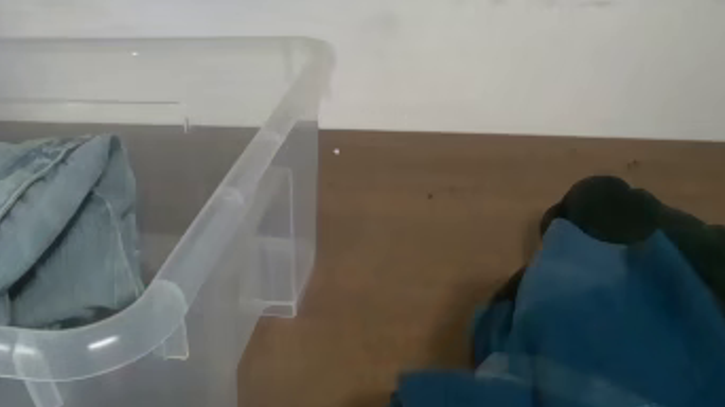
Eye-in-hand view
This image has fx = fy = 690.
Is it pixel (503,403) or pixel (444,348) that's closer to the camera? Reply in plain English. Pixel (503,403) is closer to the camera.
Find the distance between pixel (649,90) and the camera. (Unit: inches) Reply in plain English. 22.7in, roughly.
Measured from the camera, is pixel (509,357) farther than pixel (622,255)? Reply YES or NO. NO
